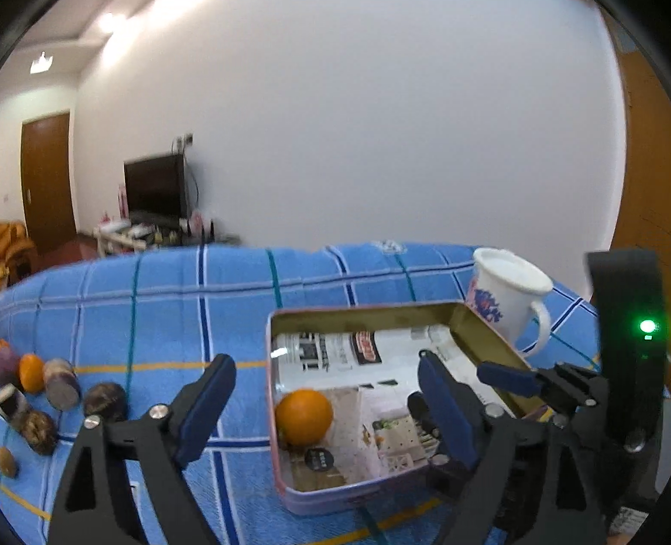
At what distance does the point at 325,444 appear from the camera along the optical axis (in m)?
0.15

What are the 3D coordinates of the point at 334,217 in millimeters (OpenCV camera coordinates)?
(-6, -271, 1266)

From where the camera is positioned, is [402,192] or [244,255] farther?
[402,192]

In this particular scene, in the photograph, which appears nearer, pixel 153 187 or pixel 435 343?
pixel 435 343

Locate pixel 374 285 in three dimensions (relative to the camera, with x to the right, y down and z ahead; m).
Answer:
(0.043, 0.015, 0.290)

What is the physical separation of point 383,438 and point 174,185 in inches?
68.33

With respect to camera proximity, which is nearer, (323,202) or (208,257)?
(208,257)

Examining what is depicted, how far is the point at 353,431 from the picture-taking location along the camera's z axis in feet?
0.53

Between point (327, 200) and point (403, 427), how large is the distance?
3.859 ft

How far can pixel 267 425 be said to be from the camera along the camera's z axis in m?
0.16

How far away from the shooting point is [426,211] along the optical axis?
3.616 feet

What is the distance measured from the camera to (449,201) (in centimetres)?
104.6

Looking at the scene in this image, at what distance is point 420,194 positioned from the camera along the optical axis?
3.552 feet

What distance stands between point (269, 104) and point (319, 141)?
36.4cm

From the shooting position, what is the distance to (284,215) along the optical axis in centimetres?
135.0

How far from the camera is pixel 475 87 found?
31.37 inches

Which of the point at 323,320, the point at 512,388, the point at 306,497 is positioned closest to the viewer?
the point at 306,497

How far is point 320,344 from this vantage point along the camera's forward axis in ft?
0.77

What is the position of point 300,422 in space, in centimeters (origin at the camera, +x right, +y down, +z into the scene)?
(-2.0, 8.7, 13.4)

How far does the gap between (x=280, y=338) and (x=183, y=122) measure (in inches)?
71.36

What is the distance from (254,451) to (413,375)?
0.488ft

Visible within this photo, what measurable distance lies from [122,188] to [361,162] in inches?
79.24

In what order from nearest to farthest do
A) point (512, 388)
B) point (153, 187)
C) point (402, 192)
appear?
point (512, 388) < point (402, 192) < point (153, 187)
